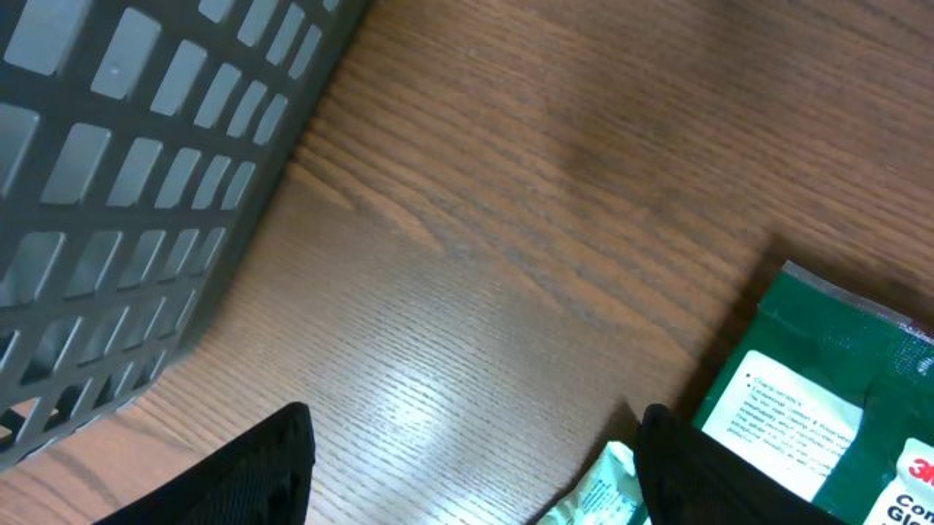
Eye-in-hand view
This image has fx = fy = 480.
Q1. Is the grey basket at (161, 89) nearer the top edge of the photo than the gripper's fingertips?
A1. Yes

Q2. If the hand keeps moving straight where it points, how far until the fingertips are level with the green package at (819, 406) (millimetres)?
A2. Approx. 88 millimetres

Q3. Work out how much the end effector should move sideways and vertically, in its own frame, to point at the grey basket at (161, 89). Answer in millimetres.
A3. 102 millimetres to the left, 55 millimetres up

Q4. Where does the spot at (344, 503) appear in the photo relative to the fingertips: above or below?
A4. Below

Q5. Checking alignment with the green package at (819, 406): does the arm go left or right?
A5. Right

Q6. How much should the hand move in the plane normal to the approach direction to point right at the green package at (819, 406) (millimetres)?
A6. 155 millimetres to the right, 76 millimetres down

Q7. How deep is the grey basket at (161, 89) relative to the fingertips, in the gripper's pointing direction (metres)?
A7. Approx. 0.094 metres

